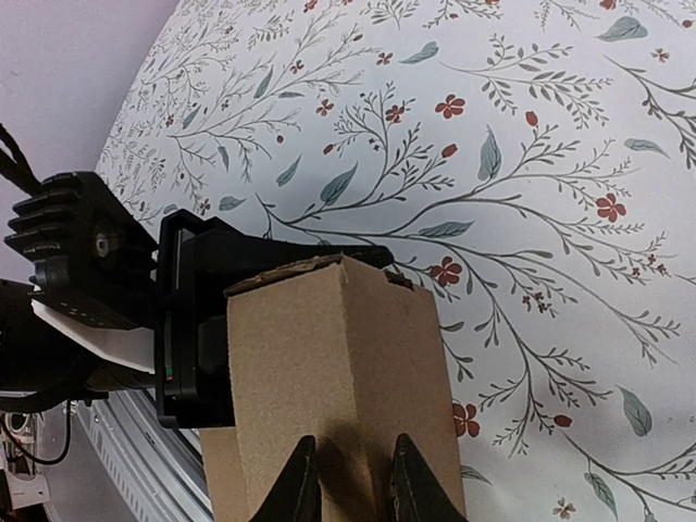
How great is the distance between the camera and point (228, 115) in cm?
31.0

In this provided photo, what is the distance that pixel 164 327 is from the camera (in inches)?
5.31

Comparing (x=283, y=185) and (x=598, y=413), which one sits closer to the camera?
(x=598, y=413)

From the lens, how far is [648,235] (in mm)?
131

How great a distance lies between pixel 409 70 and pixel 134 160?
0.370 m

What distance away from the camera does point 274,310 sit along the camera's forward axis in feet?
0.369

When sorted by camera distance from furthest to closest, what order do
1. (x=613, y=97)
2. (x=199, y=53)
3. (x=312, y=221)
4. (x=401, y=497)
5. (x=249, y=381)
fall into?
(x=199, y=53) → (x=312, y=221) → (x=613, y=97) → (x=249, y=381) → (x=401, y=497)

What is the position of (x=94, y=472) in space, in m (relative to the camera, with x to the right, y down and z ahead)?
(-0.333, 0.279, 0.349)

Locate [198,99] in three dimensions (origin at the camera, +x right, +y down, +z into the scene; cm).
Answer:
(-16.2, -17.1, 35.1)

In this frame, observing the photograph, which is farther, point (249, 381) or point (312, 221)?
point (312, 221)

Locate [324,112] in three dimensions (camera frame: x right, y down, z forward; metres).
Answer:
(-0.017, -0.102, 0.246)

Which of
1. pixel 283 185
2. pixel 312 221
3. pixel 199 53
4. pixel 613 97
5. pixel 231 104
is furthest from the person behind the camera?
pixel 199 53

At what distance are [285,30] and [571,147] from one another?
270 mm

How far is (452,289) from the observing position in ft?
0.582

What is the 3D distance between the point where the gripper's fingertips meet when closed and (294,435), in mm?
18

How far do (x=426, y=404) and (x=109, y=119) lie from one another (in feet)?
2.181

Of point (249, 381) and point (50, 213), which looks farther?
point (249, 381)

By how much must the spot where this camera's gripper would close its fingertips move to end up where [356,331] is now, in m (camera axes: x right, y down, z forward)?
(0.001, -0.032, 0.009)

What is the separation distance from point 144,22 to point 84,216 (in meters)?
0.667

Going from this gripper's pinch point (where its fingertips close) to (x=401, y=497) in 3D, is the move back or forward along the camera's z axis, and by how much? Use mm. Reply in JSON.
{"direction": "back", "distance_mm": 21}

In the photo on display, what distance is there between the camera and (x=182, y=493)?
0.828ft

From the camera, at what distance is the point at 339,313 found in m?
0.101

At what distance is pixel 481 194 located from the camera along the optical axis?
0.585ft

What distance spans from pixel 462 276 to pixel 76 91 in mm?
660

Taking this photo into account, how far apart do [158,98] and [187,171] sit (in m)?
0.184

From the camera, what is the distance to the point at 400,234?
0.198 metres

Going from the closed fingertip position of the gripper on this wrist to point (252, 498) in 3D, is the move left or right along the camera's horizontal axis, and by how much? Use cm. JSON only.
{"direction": "left", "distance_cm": 3.2}
